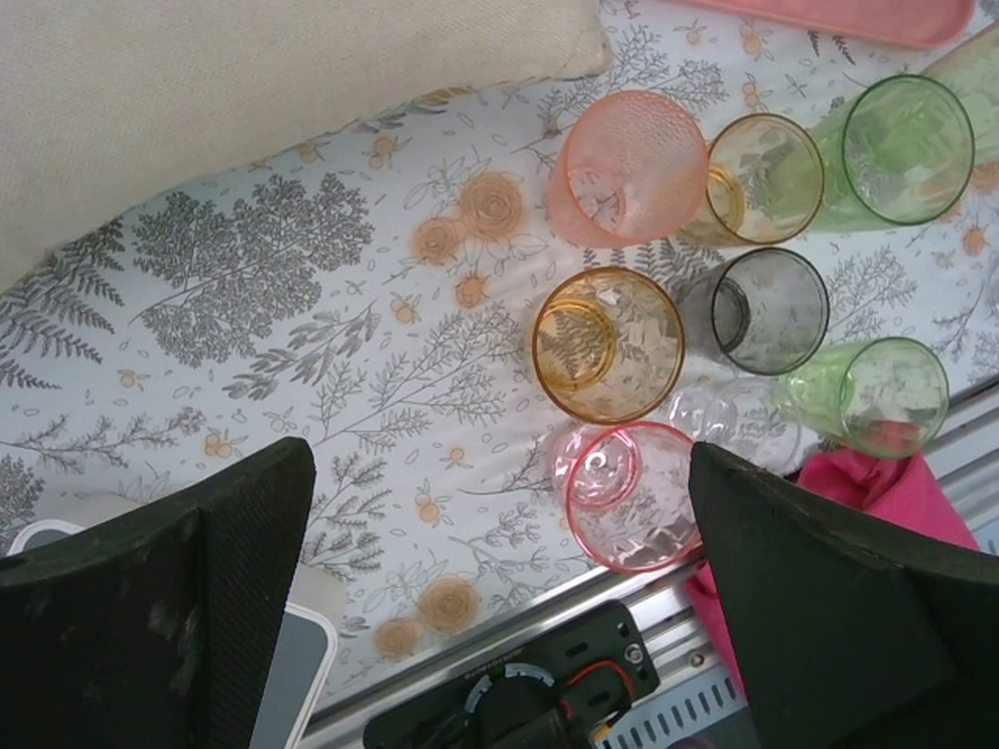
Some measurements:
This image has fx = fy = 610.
The cream fabric pillow at (130, 97) right of the gripper?
Options: Yes | No
-> No
How far should the hand move laterally to line up with the magenta cloth at (899, 492)?
Options: right: 261 mm | left: 261 mm
-> right: 261 mm
How far must I push the gripper forward so the fingertips line up with the cream fabric pillow at (130, 97)?
Options: 172 mm | 287 mm
-> 172 mm
